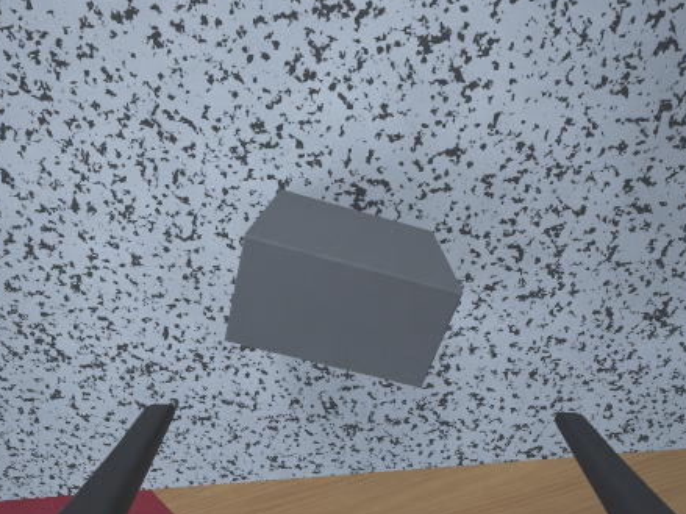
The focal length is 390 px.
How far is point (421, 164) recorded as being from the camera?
15.9cm

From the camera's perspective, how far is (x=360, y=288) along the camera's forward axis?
0.389ft

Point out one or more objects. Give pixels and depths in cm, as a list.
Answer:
- block (343, 289): 11.9 cm

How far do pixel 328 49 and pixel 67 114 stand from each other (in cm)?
10.8

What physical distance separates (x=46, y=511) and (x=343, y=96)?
5.980ft

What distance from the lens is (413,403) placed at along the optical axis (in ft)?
0.685

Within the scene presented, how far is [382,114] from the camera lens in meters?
0.152

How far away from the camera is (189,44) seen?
145mm

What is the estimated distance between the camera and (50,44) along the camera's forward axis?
0.483 feet

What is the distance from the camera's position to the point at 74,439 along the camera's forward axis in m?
0.228

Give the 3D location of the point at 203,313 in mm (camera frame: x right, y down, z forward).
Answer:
(-67, 27, 192)

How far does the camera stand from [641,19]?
135 mm

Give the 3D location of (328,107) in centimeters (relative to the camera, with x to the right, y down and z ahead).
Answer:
(-0.5, -5.9, 15.2)

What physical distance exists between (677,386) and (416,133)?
0.189 m
